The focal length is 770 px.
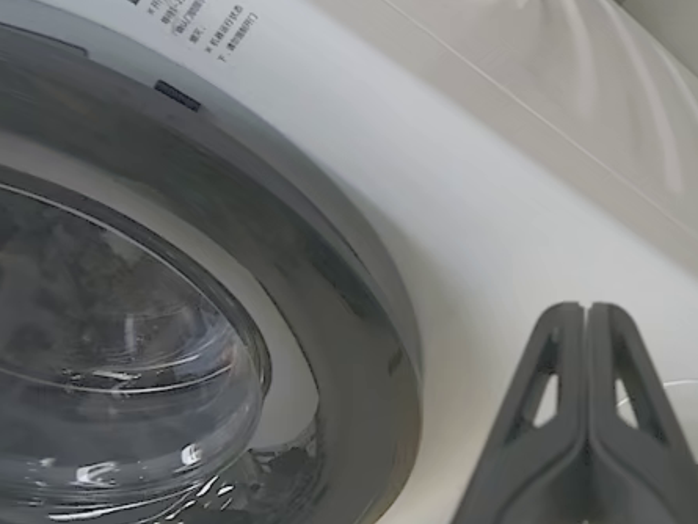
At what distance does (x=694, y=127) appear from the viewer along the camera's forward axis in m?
0.593

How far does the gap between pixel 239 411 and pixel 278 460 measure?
1.98 inches

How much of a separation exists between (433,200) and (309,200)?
0.064m

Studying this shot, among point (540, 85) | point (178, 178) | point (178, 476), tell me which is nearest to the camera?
point (178, 178)

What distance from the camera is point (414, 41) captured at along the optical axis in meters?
0.364

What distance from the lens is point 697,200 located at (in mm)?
482

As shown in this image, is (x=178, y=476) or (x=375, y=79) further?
(x=178, y=476)

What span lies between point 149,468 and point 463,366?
0.245m

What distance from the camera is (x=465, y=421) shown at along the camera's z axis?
1.661ft

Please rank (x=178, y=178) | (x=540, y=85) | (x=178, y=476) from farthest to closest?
1. (x=178, y=476)
2. (x=540, y=85)
3. (x=178, y=178)

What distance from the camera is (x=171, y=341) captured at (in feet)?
1.825

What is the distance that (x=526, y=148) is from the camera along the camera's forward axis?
371 millimetres

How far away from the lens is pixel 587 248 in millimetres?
398

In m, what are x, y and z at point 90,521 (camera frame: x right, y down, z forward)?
(-0.167, 0.173, 0.591)

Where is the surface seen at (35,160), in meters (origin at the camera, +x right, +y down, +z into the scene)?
(-0.124, -0.042, 0.353)

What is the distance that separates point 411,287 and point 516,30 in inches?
6.83

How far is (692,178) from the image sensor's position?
1.668 ft

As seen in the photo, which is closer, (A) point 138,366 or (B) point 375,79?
(B) point 375,79

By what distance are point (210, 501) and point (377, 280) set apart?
0.244 metres

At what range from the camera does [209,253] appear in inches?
14.78

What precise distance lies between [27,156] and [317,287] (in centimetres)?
13.0

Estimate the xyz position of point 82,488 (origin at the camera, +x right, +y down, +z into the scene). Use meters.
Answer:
(-0.174, 0.153, 0.599)
